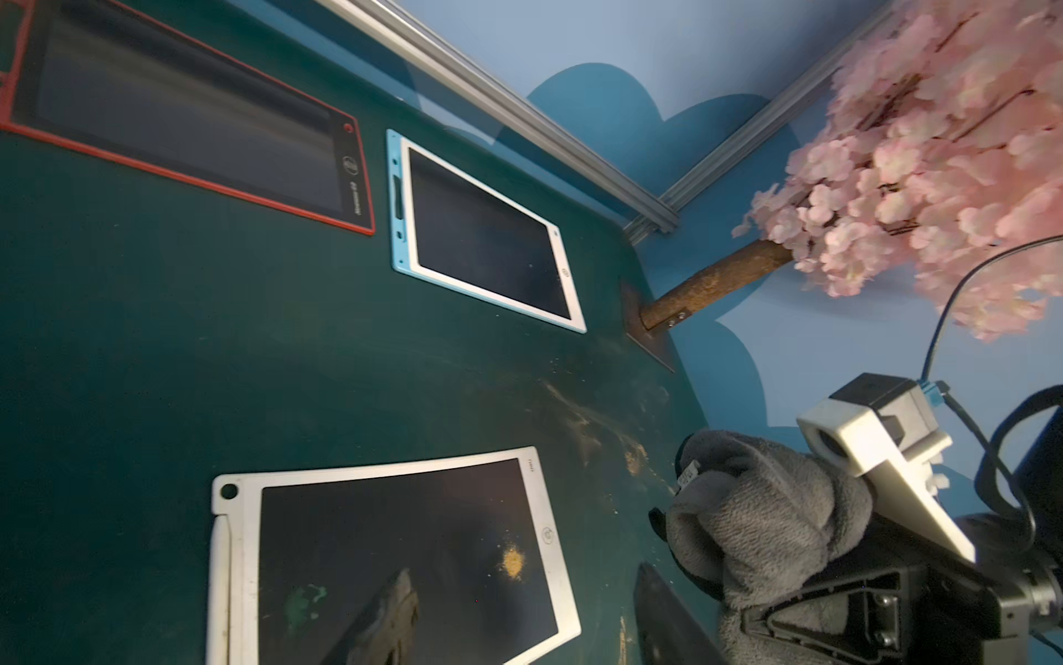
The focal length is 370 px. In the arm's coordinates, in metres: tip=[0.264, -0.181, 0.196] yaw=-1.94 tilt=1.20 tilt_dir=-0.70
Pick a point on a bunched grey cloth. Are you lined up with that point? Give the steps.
Bunched grey cloth: pixel (764, 518)
Spot straight below the gripper: (317, 610)
Error right in the picture ≈ 0.148 m
Error up in the picture ≈ 0.034 m
Picture right, in the arm's axes = (cos(yaw), sin(yaw)) = (cos(-1.94), sin(-1.94)) = (-0.361, -0.933)
Picture up, in the arm's axes = (-sin(yaw), cos(yaw)) = (0.933, -0.361)
Move = error right * picture right + error up * picture up = 0.148 * (-0.361, -0.933) + 0.034 * (0.933, -0.361) = (-0.022, -0.150) m
Goal = tip + move = (0.264, -0.181) + (-0.022, -0.150) = (0.242, -0.331) m
Distance to move = sqrt((-0.022)^2 + (-0.150)^2) = 0.152 m
Lined up (within 0.02 m)? 0.152 >= 0.02, so no
